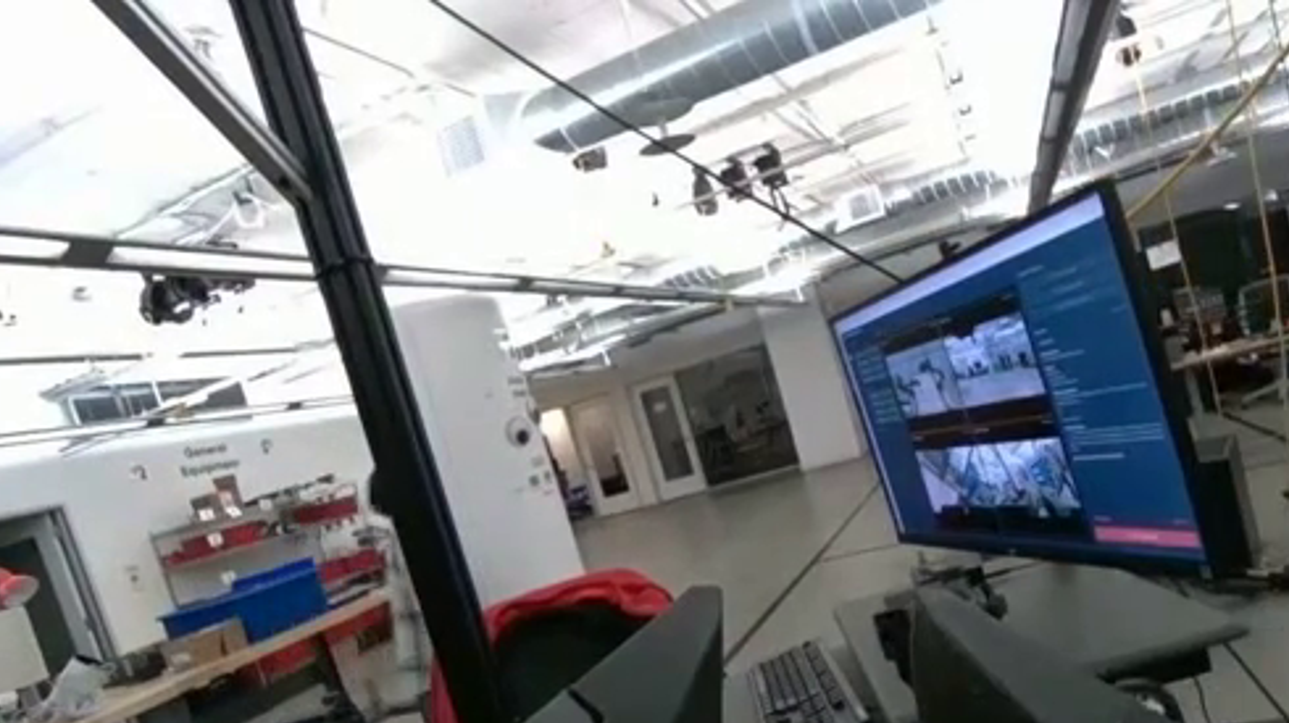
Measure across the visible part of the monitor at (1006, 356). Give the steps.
Physical size ~ 41.6 cm
Edges: (974, 247), (1065, 558)
Size in the image = sqrt((1065 - 974)**2 + (558 - 247)**2) = 324 px
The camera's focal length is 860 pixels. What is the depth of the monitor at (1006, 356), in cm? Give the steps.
Distance from the camera = focal length * physical size / size in the image = 860 * 41.6 / 324 = 110.4 cm
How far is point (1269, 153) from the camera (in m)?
5.259
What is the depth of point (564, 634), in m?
1.879
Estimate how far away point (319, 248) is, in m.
0.628
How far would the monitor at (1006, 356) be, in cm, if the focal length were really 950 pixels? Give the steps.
Distance from the camera = focal length * physical size / size in the image = 950 * 41.6 / 324 = 122.0 cm
